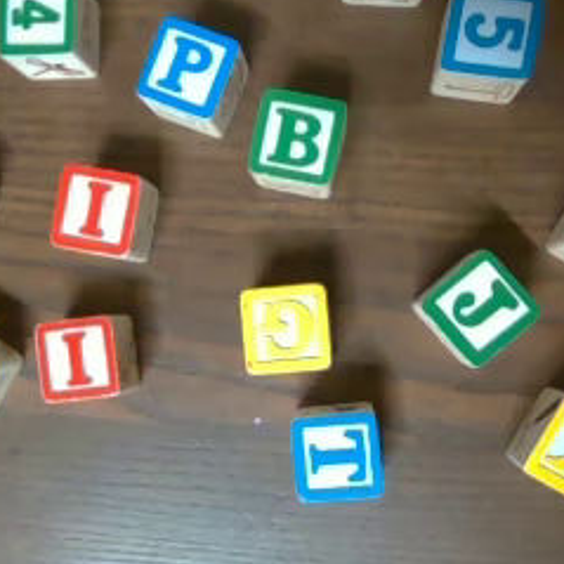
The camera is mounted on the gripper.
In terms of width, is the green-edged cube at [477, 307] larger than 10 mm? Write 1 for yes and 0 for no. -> 1
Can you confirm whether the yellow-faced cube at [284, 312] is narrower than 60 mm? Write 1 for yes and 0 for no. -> 1
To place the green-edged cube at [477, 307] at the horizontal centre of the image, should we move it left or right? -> left
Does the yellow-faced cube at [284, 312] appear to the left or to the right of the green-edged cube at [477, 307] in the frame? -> left
